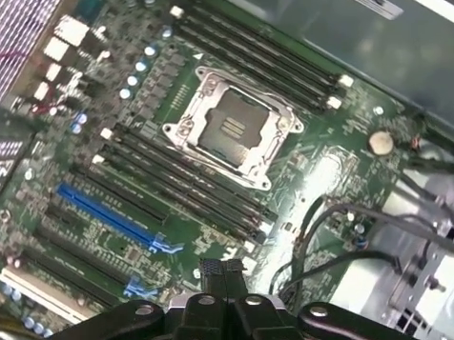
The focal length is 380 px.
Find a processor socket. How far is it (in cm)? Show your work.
Pixel: (235, 127)
Opposite edges: (212, 168), (254, 88)
Size in the image = sqrt((254 - 212)**2 + (168 - 88)**2) = 90 px
True size ~ 7.6 cm
Distance = focal length * true size / size in the image = 380 * 7.6 / 90 = 32.1 cm
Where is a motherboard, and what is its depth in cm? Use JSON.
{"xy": [198, 127], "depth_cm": 30.9}
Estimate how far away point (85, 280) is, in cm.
31.2
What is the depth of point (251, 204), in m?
0.309
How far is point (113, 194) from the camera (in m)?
0.306
